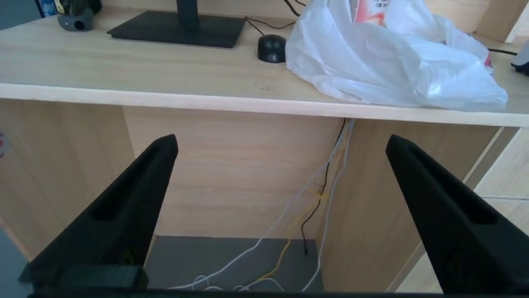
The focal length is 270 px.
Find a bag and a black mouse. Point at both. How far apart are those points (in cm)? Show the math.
Bag: pixel (388, 58), depth ≈ 27.4 cm
Black mouse: pixel (271, 48), depth ≈ 42.9 cm
Offset in the image plane ≈ 13.5 cm
Depth offset = 42.9 - 27.4 = 15.5 cm
Straight-line distance = √(offset in the image plane² + depth offset²) = √(13.5² + 15.5²) = 20.6 cm
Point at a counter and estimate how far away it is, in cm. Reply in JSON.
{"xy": [207, 74], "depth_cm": 37.8}
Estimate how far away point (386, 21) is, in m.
0.461
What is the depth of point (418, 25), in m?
0.464
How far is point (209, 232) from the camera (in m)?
1.191
